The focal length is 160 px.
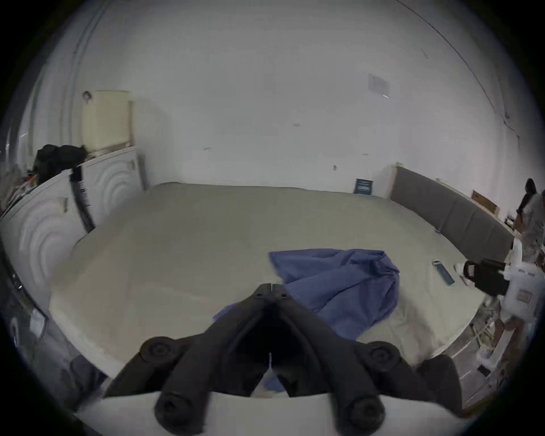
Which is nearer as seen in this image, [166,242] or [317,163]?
[166,242]

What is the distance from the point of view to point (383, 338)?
0.829 feet

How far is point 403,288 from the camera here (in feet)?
1.24

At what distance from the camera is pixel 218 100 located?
0.90 meters

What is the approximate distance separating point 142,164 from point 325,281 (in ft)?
5.20

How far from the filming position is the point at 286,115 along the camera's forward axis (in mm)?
980

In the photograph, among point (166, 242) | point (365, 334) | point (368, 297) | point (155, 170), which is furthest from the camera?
point (155, 170)

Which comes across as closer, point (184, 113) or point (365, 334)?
point (365, 334)

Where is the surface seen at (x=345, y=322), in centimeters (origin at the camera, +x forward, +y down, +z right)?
(27.1, 21.9, 15.4)

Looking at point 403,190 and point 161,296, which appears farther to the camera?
point 403,190

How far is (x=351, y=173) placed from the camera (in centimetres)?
119.8

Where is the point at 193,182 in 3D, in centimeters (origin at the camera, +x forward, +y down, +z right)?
(118.0, -29.1, -64.0)

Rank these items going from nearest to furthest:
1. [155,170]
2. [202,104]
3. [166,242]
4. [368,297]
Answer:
[368,297], [166,242], [202,104], [155,170]

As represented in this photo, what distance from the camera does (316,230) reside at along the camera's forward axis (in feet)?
2.15

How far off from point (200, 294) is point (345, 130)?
4.361 ft

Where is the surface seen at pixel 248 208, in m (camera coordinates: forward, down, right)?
(0.794, -0.051, -0.121)

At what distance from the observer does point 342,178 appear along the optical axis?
122.2 cm

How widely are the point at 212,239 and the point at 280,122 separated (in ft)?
3.02

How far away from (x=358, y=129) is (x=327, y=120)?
271 millimetres

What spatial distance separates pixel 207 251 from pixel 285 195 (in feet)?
2.16

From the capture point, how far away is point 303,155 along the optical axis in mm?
1125

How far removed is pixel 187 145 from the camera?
3.397ft

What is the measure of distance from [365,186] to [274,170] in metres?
0.81
